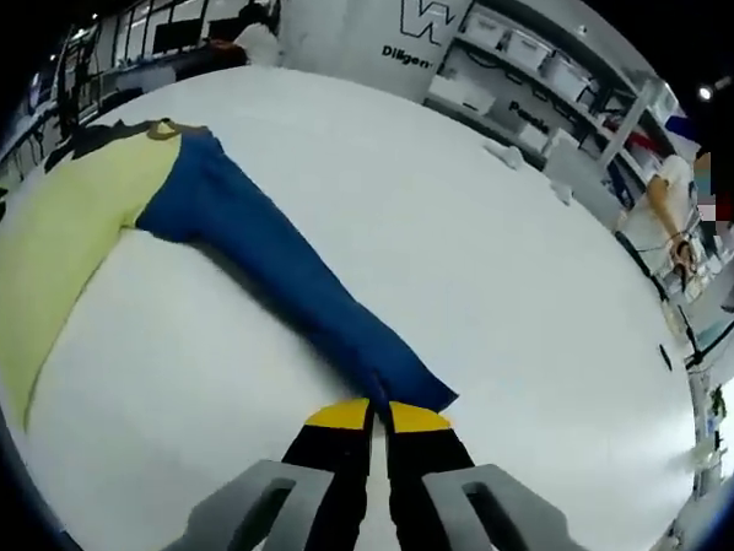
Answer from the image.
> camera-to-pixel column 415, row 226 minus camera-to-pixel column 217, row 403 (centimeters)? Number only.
15.0
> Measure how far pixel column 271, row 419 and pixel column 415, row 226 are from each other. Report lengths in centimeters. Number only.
22.2
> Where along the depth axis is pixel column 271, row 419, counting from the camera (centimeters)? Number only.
12.2
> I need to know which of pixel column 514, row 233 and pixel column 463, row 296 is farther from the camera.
pixel column 514, row 233
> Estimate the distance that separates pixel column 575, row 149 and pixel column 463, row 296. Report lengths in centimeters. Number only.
198.3
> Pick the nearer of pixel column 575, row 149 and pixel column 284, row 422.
pixel column 284, row 422
